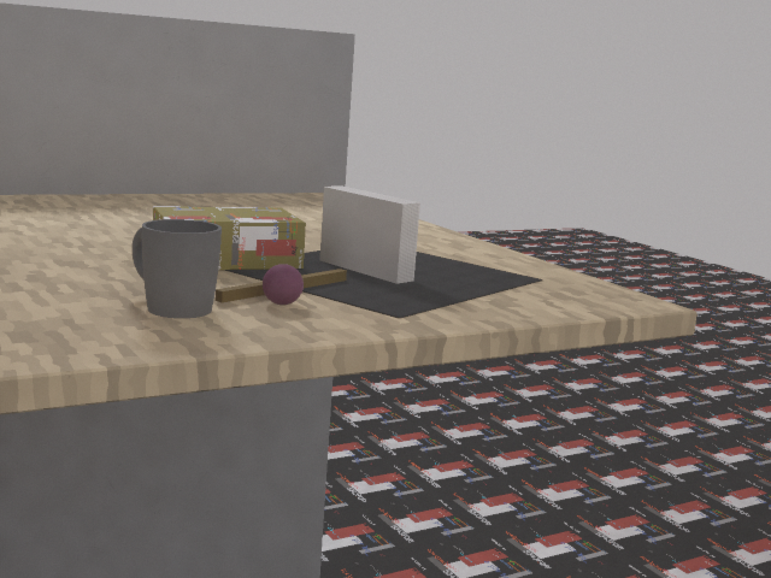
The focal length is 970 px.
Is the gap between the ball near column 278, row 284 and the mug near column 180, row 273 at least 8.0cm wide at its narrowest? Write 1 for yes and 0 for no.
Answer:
0
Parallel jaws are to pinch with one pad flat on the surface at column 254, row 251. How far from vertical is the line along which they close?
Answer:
90°
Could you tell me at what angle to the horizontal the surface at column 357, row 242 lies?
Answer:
90°
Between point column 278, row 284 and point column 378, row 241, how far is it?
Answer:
18.7cm
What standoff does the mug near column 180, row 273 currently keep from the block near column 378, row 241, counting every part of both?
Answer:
22.5cm
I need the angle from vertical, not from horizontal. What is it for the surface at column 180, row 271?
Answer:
4°
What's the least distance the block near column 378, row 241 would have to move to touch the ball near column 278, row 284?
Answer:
14.4cm
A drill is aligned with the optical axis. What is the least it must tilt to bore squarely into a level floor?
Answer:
77°
